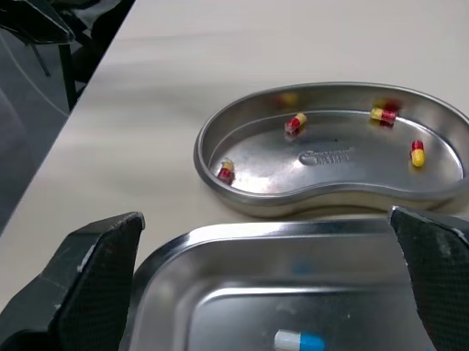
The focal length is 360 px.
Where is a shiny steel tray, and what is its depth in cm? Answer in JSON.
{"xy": [349, 160], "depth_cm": 24.9}
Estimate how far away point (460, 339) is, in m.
0.070
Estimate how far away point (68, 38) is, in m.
0.142
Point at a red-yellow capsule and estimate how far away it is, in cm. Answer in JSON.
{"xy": [417, 155], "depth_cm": 23.0}
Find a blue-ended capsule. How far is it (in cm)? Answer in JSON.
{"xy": [290, 343], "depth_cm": 16.5}
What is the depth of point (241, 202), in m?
0.205
